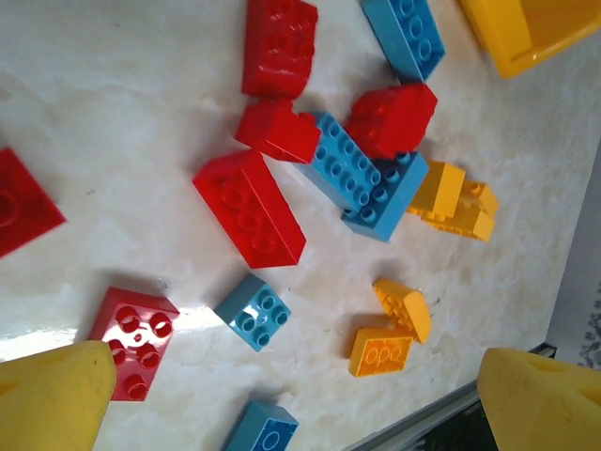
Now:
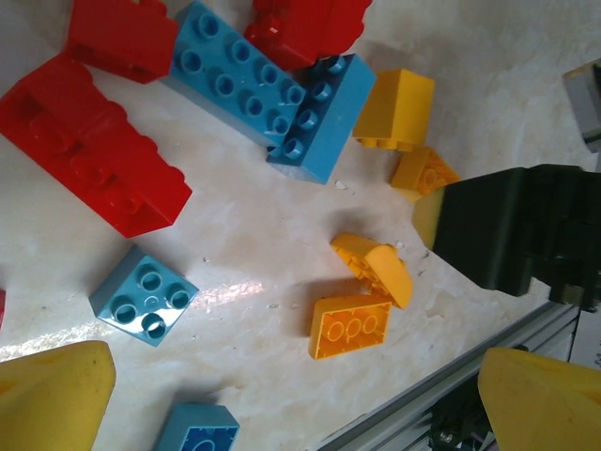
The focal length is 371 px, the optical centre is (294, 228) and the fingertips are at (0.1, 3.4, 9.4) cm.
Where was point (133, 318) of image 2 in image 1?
[252, 329]
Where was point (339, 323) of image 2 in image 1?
[375, 350]
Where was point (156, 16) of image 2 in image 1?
[312, 127]
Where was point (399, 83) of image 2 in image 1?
[443, 172]
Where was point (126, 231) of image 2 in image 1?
[252, 264]
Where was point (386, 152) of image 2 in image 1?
[420, 218]
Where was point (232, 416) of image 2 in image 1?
[291, 416]
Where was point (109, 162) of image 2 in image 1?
[269, 216]
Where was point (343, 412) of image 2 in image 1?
[360, 427]
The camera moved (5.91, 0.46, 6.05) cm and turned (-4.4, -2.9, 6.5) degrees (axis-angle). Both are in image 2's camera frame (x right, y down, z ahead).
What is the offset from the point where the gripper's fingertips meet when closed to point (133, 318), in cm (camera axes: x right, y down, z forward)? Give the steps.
Same point in image 1: (252, 329)
Lens distortion: small
Without the rotation = (252, 329) rotated by (4.4, 2.9, -6.5) degrees = (281, 302)
Disparity in x = 281 − 133 = 148 px
Pixels from centre = 281 − 294 = -13 px
Depth = (focal length × move right − pixels from centre × move ahead) / disparity = (371 × 5.91 − (-13) × 6.05) / 148 = (2192.61 − (-78.65)) / 148 = 2271.26 / 148 = 15.3 cm
Right of the camera = (x − centre x) × depth / focal length = (133 − 294) × 15.3 / 371 = -6.6 cm
Down from the camera = (y − centre y) × depth / focal length = (318 − 228) × 15.3 / 371 = 3.7 cm
From the fingertips = (right, down, depth) − fingertips = (-6.6, 3.7, 15.3) − (0.1, 3.4, 9.4) = (-6.7, 0.3, 5.9) cm
Between the fingers? no
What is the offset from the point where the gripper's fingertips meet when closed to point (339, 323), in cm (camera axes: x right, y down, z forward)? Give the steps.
Same point in image 1: (375, 350)
Lens distortion: small
Without the rotation = (375, 350) rotated by (4.4, 2.9, -6.5) degrees = (405, 310)
Disparity in x = 405 − 339 = 66 px
Pixels from centre = 405 − 294 = 111 px
Depth = (focal length × move right − pixels from centre × move ahead) / disparity = (371 × 5.91 − 111 × 6.05) / 66 = (2192.61 − 671.55) / 66 = 1521.06 / 66 = 23.0 cm
Right of the camera = (x − centre x) × depth / focal length = (339 − 294) × 23.0 / 371 = 2.8 cm
Down from the camera = (y − centre y) × depth / focal length = (323 − 228) × 23.0 / 371 = 5.9 cm
From the fingertips = (right, down, depth) − fingertips = (2.8, 5.9, 23.0) − (0.1, 3.4, 9.4) = (2.7, 2.5, 13.6) cm
Between the fingers? no
